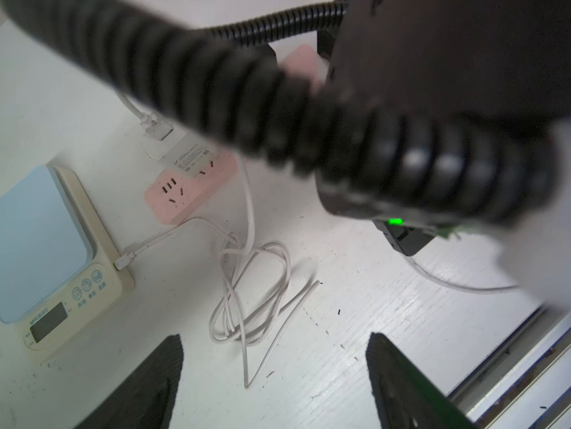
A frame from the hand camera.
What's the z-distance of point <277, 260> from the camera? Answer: About 255 millimetres.
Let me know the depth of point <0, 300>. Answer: About 249 millimetres.
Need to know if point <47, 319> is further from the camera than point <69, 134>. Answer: No.
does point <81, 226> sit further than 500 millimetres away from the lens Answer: No.
